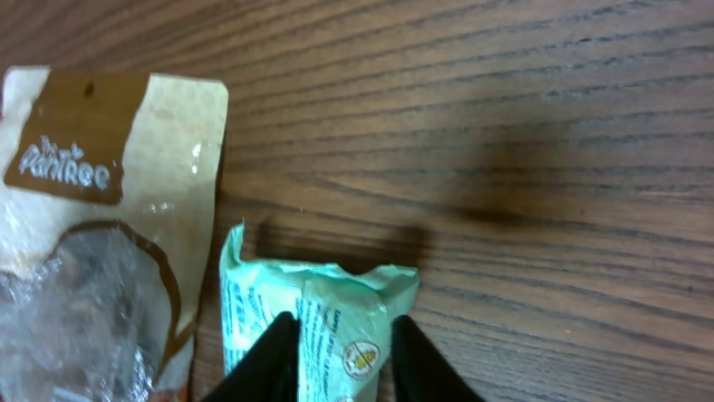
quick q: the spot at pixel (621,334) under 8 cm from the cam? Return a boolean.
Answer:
False
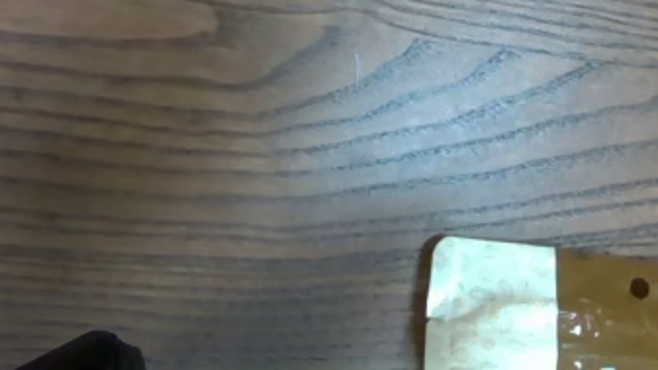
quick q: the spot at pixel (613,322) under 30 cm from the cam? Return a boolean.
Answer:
True
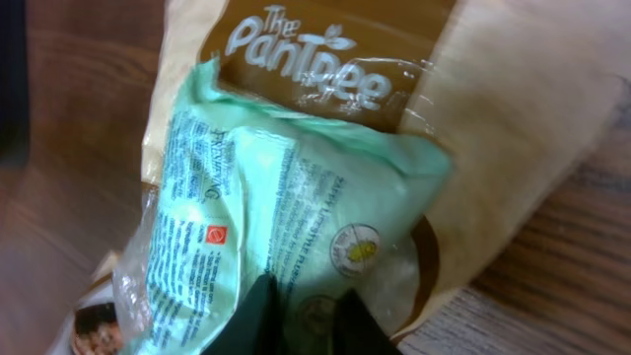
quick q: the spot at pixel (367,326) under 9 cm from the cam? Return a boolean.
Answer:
True
